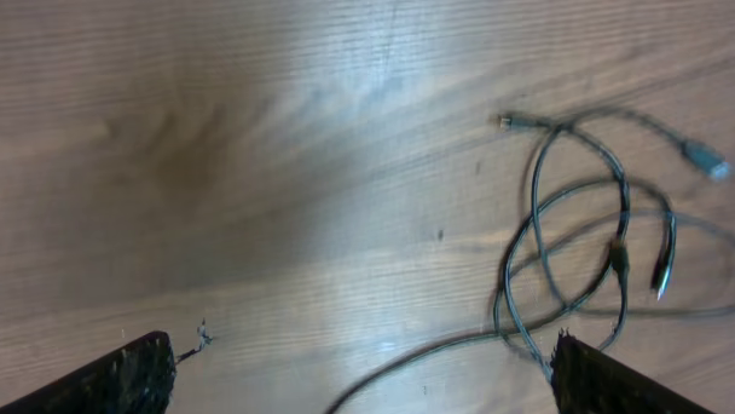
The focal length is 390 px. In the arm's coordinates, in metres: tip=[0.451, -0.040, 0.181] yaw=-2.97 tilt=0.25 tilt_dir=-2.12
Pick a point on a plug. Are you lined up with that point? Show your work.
Plug: pixel (701, 155)
Going straight down, the gripper lands at: (323, 191)
Offset right in the picture ≈ 0.296 m
Offset up in the picture ≈ 0.024 m
Picture right, in the arm's axes = (cos(yaw), sin(yaw)) = (cos(-2.97), sin(-2.97)) = (-0.985, -0.171)
Picture up, in the arm's axes = (-sin(yaw), cos(yaw)) = (0.171, -0.985)
Move = offset right × picture right + offset up × picture up = 0.296 × (-0.985, -0.171) + 0.024 × (0.171, -0.985) = (-0.287, -0.074) m
New position = tip + move = (0.451, -0.040) + (-0.287, -0.074) = (0.164, -0.114) m
Distance to move = √((-0.287)² + (-0.074)²) = 0.296 m
Lined up (within 0.02 m)? 0.296 ≥ 0.02, so no
